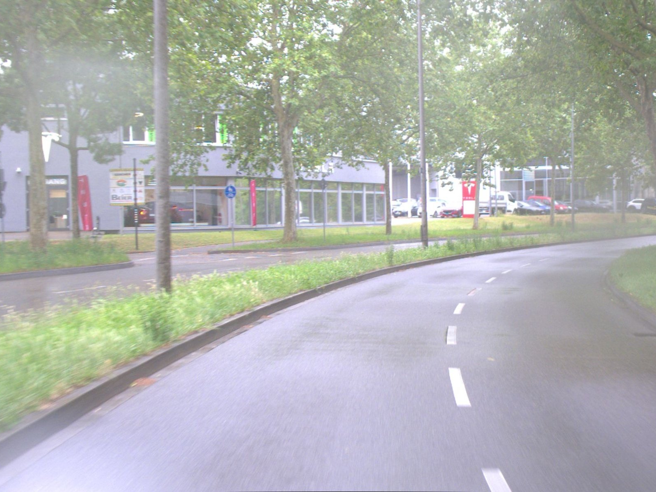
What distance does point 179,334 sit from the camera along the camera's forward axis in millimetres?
15231

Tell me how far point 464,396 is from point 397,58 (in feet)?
171

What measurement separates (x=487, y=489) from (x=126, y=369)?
524 centimetres

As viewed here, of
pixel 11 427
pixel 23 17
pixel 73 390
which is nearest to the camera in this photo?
pixel 11 427

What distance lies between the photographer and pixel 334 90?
6545 cm

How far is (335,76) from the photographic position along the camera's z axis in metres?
59.0

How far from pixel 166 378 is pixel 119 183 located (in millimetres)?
63299

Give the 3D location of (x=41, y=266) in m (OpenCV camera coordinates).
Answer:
(-7.28, 0.51, 35.71)

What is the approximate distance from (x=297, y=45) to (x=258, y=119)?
4169 mm

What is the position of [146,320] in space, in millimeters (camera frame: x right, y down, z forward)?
(-2138, 867, 16606)

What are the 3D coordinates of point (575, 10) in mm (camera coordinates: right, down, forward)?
(6688, -6342, 37946)

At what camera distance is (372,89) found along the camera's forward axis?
72.7m

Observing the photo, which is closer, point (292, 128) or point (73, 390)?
point (73, 390)

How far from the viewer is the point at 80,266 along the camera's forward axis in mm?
37868

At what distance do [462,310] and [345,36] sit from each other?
4717 cm

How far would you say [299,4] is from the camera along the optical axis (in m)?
58.9

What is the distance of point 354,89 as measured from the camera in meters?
71.5

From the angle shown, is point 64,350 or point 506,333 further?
point 506,333

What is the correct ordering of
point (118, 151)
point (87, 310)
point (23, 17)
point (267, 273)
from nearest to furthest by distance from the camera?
point (87, 310)
point (267, 273)
point (23, 17)
point (118, 151)

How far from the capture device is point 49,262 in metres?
36.0

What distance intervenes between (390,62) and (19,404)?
59.1 metres

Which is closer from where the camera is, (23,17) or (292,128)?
(23,17)

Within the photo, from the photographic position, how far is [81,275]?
3597cm
